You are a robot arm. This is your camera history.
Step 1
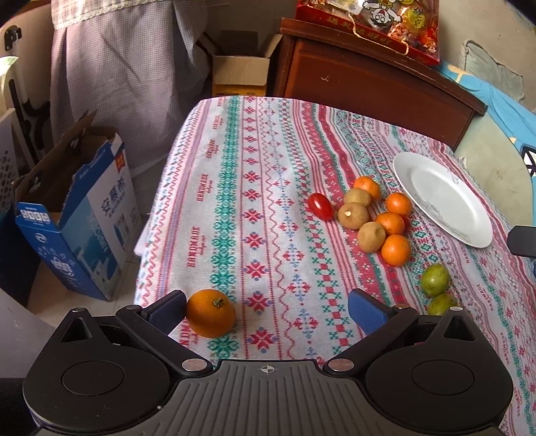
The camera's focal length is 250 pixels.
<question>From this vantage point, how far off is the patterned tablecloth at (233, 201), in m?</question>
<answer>0.234 m</answer>
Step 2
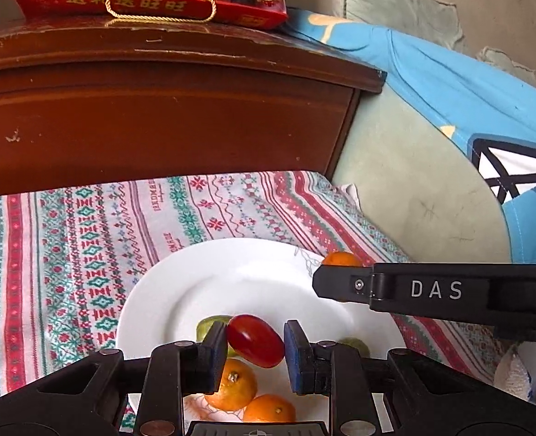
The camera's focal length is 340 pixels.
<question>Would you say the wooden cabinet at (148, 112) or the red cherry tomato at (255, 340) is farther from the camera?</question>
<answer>the wooden cabinet</answer>
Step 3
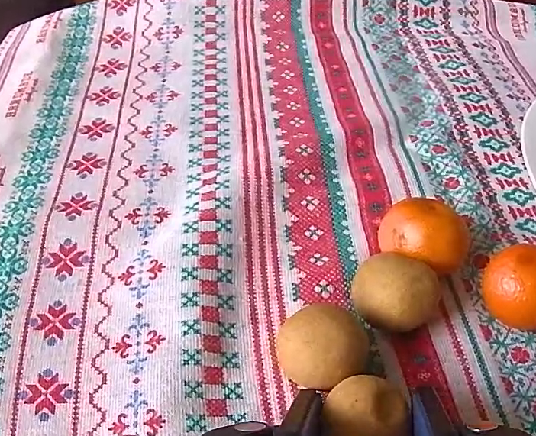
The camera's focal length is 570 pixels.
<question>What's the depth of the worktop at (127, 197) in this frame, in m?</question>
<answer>0.236 m</answer>
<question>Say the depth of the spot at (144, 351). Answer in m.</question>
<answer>0.182 m</answer>
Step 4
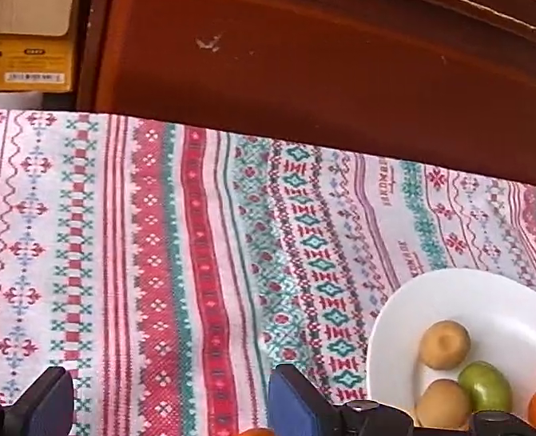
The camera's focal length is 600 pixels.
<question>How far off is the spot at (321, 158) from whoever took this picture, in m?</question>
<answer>0.398 m</answer>
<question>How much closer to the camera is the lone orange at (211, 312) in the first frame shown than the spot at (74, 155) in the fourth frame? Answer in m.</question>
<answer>0.201 m</answer>
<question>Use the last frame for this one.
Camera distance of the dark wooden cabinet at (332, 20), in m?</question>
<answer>0.358 m</answer>
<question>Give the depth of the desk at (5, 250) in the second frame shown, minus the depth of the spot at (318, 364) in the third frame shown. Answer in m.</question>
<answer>0.062 m</answer>
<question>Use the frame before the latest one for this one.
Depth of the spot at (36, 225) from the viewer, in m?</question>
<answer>0.221 m</answer>
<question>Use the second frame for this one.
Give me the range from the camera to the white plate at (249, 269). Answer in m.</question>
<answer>0.276 m</answer>
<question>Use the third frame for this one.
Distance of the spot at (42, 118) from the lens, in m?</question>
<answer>0.276 m</answer>
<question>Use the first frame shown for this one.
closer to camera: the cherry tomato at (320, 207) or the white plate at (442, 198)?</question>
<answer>the cherry tomato</answer>
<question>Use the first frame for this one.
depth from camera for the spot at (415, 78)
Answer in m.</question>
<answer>0.354 m</answer>
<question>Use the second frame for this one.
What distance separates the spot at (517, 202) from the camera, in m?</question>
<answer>0.248 m</answer>
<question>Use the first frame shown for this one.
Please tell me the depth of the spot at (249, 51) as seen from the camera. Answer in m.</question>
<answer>0.654 m</answer>
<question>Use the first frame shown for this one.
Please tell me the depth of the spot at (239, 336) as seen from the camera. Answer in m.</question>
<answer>0.152 m</answer>
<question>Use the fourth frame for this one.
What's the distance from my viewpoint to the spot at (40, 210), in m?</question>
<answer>0.309 m</answer>
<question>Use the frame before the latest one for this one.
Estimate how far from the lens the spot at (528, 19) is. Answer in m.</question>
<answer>0.358 m</answer>
